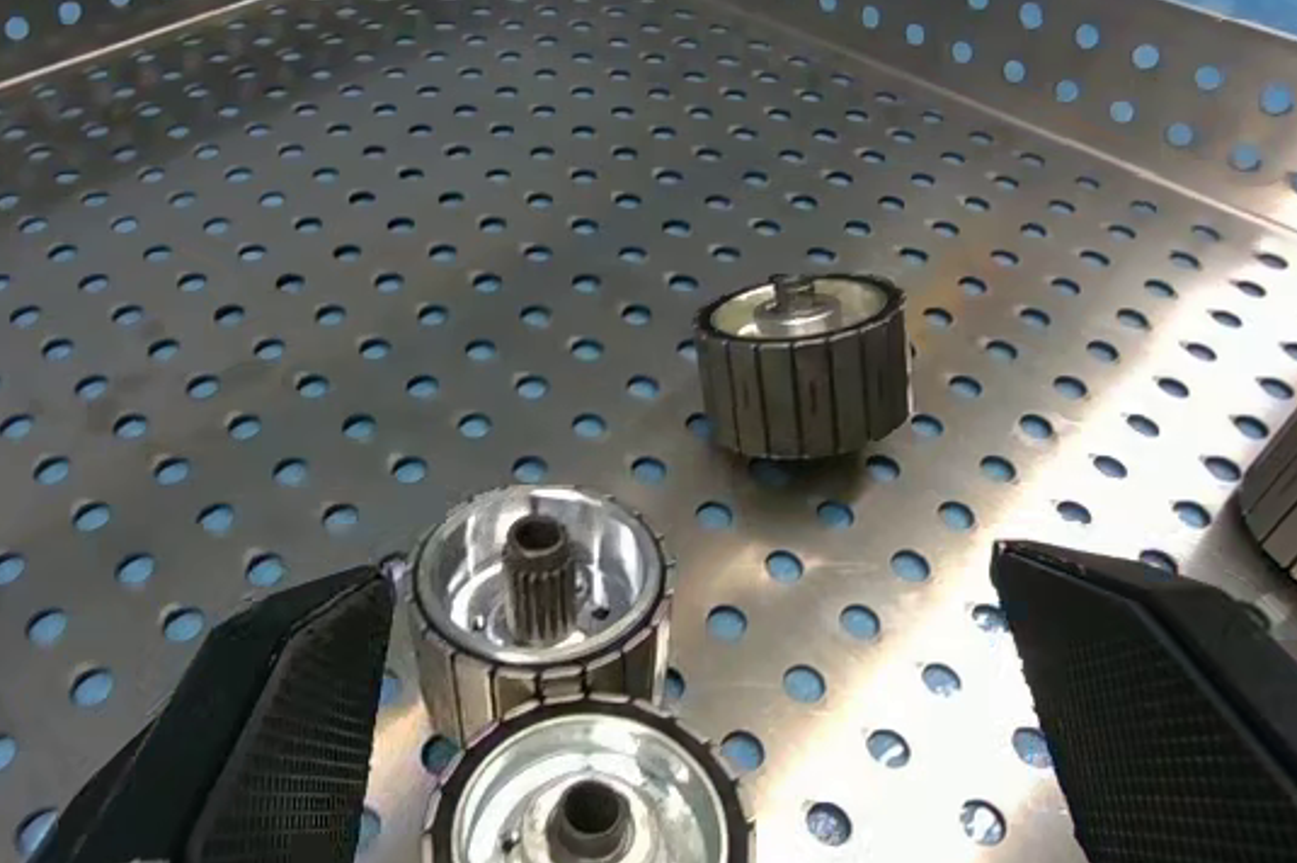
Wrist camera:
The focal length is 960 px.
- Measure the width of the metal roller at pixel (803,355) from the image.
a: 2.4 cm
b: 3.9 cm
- b
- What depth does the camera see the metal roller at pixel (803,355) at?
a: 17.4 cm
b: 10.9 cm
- a
